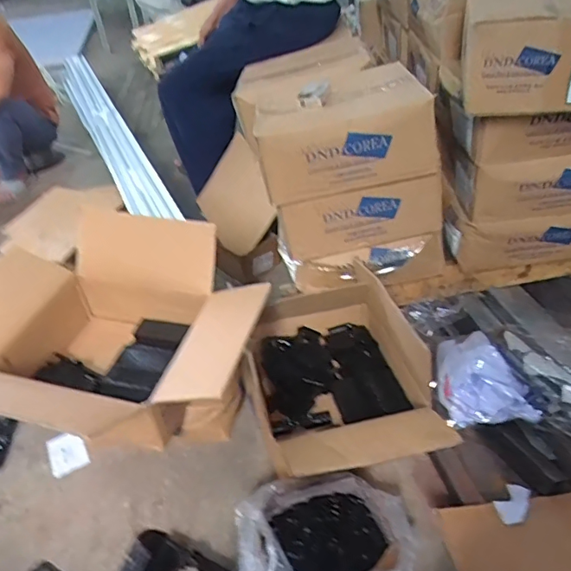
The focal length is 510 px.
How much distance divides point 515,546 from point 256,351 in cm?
58.2

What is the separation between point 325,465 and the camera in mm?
733

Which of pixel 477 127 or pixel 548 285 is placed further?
pixel 548 285

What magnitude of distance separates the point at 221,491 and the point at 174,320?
1.141 feet

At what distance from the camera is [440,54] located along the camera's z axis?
1062 millimetres

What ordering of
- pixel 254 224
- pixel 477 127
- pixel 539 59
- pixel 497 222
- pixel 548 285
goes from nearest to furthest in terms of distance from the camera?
pixel 539 59, pixel 477 127, pixel 497 222, pixel 548 285, pixel 254 224

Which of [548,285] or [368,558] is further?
[548,285]

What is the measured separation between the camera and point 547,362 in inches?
36.43

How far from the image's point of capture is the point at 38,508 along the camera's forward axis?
0.947 m

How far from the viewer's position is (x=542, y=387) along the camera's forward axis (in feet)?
2.958

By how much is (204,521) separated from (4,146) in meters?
1.546

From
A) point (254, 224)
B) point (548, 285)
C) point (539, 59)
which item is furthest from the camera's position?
point (254, 224)

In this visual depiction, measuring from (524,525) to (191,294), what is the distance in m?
0.700

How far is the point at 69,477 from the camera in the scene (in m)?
0.995

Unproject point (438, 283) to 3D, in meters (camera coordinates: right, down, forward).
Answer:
(0.343, -0.005, 1.141)

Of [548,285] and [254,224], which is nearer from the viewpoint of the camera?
[548,285]

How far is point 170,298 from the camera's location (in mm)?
1035

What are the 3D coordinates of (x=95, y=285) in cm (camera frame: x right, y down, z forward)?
(-40.0, -0.1, 106.9)

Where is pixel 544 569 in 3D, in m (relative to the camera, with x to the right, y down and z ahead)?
(0.385, 0.423, 0.755)

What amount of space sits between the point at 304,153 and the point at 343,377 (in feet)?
1.510

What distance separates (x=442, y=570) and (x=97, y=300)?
0.820 metres

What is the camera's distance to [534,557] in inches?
30.16

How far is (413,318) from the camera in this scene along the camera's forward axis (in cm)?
106.7
